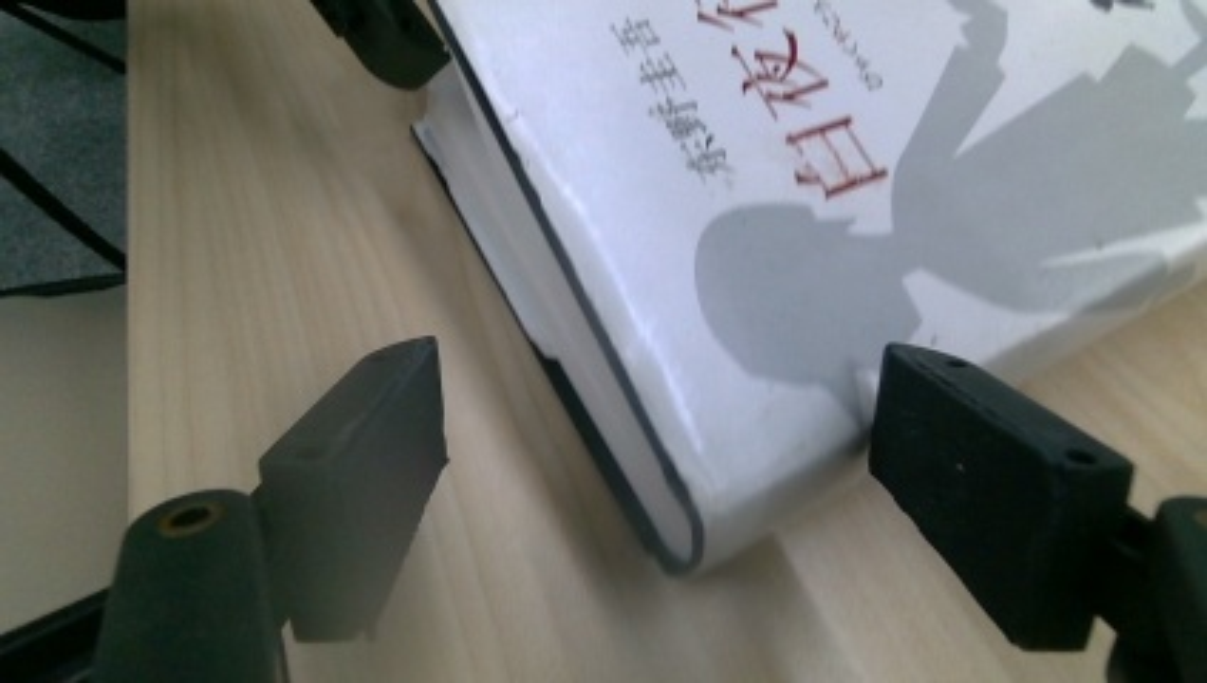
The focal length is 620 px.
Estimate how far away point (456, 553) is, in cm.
12.4
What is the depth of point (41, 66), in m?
1.183
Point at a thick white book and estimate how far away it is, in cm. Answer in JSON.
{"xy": [778, 183], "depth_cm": 9.8}
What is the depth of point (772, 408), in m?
0.101
